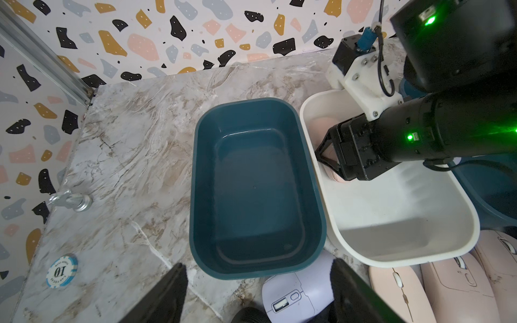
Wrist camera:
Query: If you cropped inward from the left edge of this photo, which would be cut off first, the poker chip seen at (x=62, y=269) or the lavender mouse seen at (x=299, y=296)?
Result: the poker chip
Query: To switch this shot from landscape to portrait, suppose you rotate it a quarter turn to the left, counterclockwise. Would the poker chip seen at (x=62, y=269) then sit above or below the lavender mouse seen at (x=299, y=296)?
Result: below
